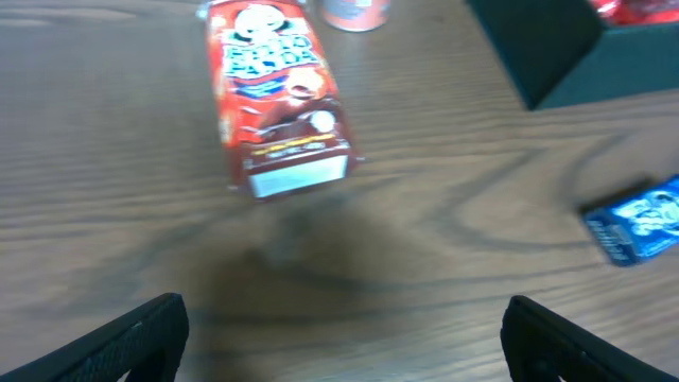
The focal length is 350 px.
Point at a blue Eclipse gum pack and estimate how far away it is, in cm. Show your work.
Position in the image: (632, 226)
Edges: (631, 198), (654, 256)
Span in the image = √((654 - 631)² + (256 - 198)²) = 62 px
Physical span ≈ 3.8 cm
Distance from the camera = focal length × physical span / span in the image = 350 × 3.8 / 62 = 21.5 cm
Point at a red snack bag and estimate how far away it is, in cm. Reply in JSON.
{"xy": [283, 128], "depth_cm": 19.6}
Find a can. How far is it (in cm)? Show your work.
Position in the image: (343, 16)
Edges: (323, 15), (387, 15)
Span in the image = 387 - 323 = 64 px
Physical span ≈ 5.5 cm
Distance from the camera = focal length × physical span / span in the image = 350 × 5.5 / 64 = 30.1 cm
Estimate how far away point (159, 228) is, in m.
0.207
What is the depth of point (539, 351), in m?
0.077
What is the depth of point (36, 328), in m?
0.180
